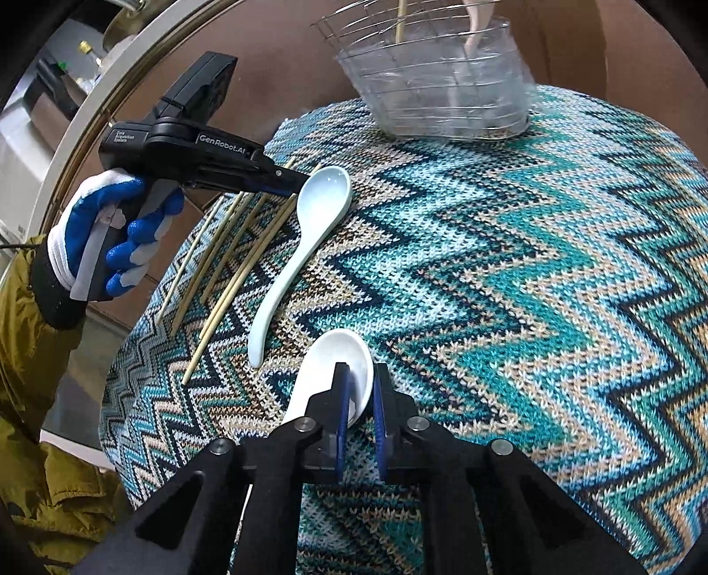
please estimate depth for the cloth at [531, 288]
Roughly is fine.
Close to 110 mm.

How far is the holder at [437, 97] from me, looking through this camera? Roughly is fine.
About 149 mm from the camera.

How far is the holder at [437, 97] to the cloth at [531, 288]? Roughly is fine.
Around 146 mm.

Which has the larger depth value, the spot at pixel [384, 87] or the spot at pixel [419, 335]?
The spot at pixel [384, 87] is more distant.

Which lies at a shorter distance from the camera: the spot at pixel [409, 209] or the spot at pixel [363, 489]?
Closer: the spot at pixel [363, 489]

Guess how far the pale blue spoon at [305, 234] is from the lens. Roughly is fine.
I'd say 188 mm.

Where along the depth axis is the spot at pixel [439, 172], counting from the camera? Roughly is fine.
Close to 172 mm.

